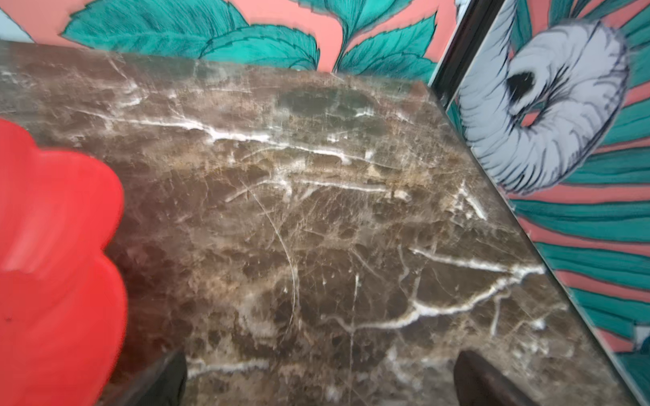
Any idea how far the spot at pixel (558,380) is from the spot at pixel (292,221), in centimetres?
20.6
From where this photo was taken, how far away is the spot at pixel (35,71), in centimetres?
28.0
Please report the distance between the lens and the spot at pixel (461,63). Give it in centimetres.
41.2
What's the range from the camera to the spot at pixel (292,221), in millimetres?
221
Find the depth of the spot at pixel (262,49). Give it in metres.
0.362
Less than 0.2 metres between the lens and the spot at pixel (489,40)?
No
